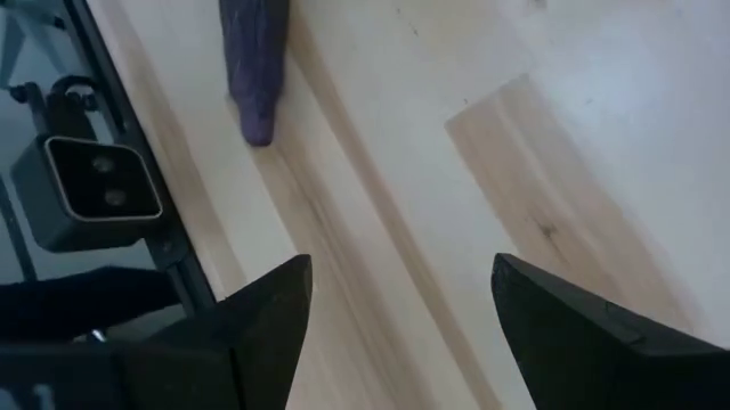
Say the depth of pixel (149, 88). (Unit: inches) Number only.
8.2
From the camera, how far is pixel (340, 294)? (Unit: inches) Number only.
6.8
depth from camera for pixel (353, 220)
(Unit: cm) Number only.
17.1
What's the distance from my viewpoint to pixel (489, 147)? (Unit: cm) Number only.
15.2
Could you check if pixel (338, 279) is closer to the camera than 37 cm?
yes
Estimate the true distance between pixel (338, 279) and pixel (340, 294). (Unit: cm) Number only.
0.7
